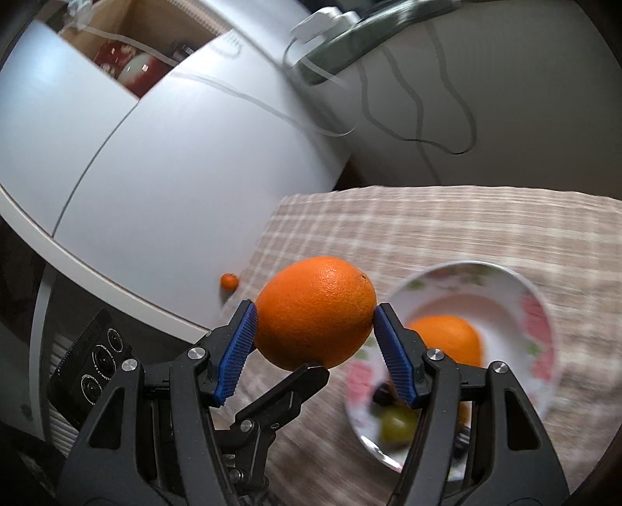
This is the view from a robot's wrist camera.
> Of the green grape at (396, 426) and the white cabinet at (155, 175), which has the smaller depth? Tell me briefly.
The green grape, by the look of it.
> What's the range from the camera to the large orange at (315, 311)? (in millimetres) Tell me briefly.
Somewhere near 109 millimeters.
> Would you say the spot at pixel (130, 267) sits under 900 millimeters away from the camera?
yes
